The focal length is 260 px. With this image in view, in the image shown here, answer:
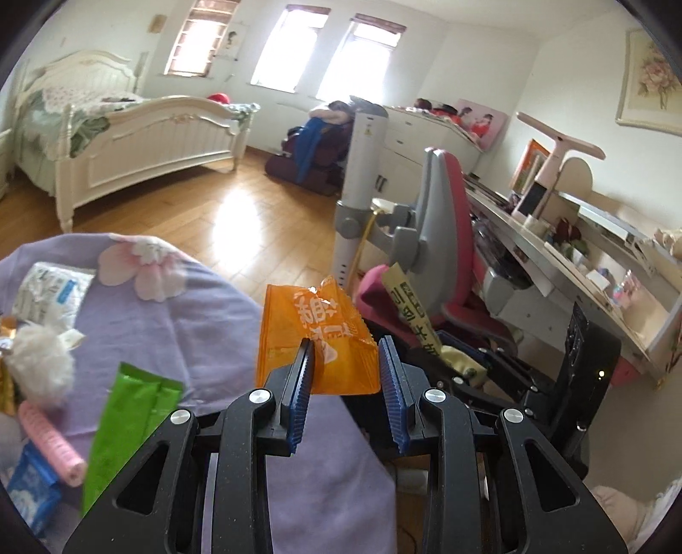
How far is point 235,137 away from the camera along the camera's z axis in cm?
203.6

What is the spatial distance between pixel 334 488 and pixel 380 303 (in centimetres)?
48.3

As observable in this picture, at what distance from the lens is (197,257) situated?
1125 millimetres

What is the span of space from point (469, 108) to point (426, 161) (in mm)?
2195

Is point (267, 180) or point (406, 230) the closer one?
point (406, 230)

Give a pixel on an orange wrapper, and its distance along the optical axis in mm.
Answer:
(315, 336), 124 mm

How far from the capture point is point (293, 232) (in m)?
1.661

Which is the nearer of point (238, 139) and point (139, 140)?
point (139, 140)

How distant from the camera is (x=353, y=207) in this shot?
0.610m

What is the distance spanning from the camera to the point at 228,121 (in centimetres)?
177.5

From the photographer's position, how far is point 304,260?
145.8 cm

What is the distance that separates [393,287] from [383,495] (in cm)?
16.7

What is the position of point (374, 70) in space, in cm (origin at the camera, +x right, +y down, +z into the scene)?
(37.5, -255.5, 235.1)

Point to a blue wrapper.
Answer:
(30, 489)

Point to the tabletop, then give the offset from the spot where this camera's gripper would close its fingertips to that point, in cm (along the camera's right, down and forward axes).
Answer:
(204, 315), offset (-13.5, -0.5, 10.2)

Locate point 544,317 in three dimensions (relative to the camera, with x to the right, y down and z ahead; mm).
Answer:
(321, 52, 329)

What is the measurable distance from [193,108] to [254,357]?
1.929m

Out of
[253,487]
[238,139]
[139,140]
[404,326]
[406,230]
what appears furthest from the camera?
[238,139]

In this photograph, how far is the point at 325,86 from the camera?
2.566m

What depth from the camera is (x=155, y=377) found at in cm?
16.1
